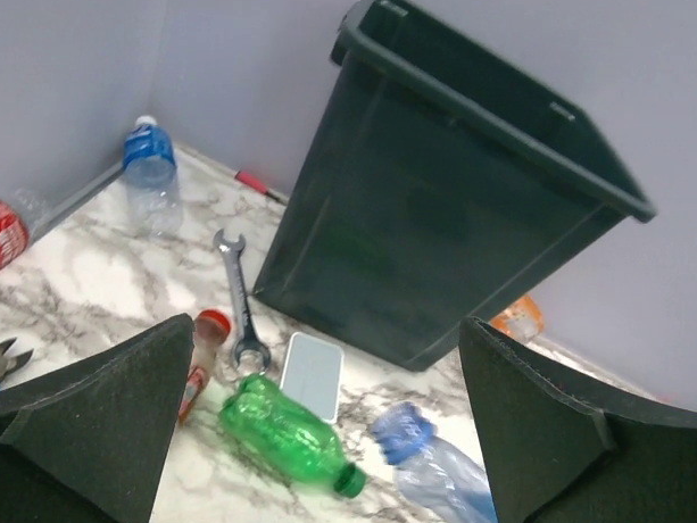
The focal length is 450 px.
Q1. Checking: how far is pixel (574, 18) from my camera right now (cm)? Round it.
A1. Approximately 53 centimeters

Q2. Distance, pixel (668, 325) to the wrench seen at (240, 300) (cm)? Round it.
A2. Approximately 71 centimeters

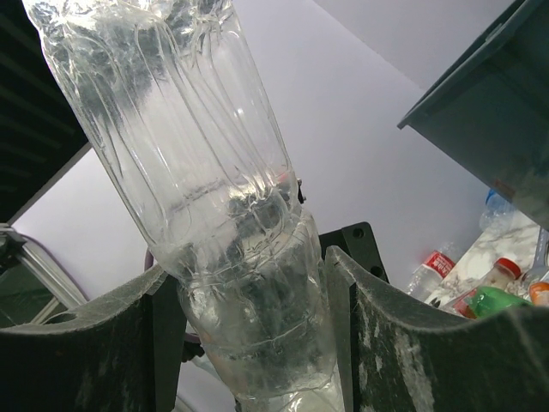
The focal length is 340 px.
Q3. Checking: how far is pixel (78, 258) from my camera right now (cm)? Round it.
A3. Approximately 83 centimeters

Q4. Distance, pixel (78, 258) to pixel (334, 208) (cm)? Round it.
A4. Approximately 66 centimeters

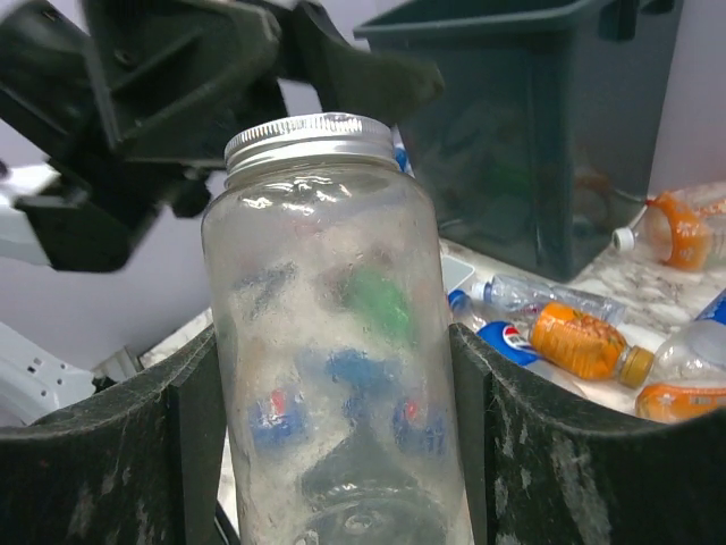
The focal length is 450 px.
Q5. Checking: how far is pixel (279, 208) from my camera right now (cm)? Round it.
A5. Approximately 11 centimeters

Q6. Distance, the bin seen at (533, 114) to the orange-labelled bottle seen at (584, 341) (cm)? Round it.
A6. Approximately 24 centimeters

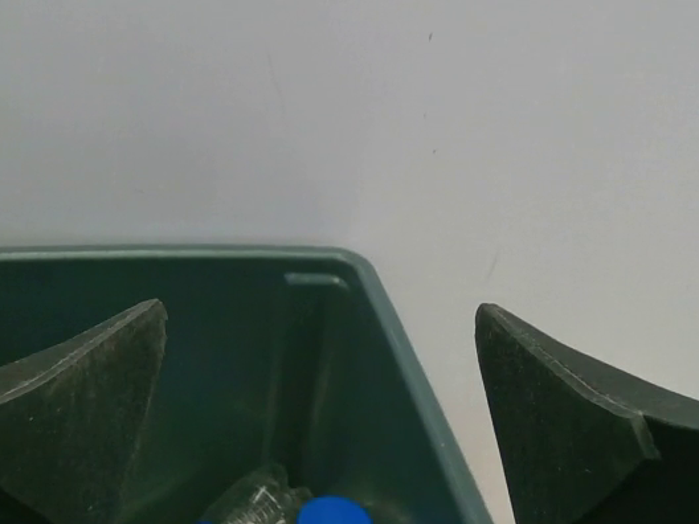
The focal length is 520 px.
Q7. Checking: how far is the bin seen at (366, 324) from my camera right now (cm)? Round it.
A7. Approximately 27 centimeters

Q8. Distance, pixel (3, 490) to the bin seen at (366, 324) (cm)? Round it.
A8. Approximately 20 centimeters

